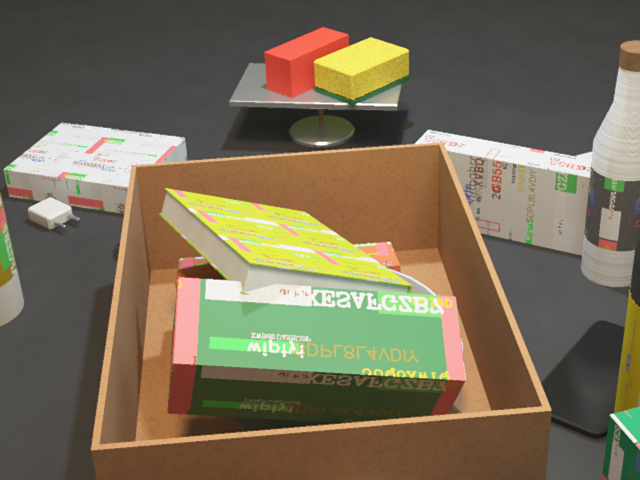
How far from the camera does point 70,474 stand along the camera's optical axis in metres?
0.860

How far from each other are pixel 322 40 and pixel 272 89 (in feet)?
0.276

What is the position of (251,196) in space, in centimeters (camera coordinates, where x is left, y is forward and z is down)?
(6.7, 106.9, -4.2)

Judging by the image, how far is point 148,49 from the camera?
1629 millimetres

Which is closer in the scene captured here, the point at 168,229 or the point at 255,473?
the point at 255,473

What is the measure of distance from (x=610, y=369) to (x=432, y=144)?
0.275 meters

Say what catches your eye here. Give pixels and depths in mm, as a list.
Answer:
- phone [587, 381]: 919 mm
- box [521, 190]: 1095 mm

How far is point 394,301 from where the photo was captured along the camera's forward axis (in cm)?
79.8

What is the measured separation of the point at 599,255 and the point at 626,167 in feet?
0.322

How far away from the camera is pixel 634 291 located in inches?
30.16

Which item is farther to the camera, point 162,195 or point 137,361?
point 162,195

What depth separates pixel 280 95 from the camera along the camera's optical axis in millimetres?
1297

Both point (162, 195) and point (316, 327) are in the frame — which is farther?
point (162, 195)

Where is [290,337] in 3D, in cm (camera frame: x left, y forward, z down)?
(2.1, 76.5, 6.8)

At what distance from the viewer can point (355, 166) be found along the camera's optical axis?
1.061m

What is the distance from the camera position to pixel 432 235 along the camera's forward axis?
43.67 inches

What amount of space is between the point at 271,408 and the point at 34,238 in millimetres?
483

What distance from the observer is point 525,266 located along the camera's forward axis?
42.80 inches
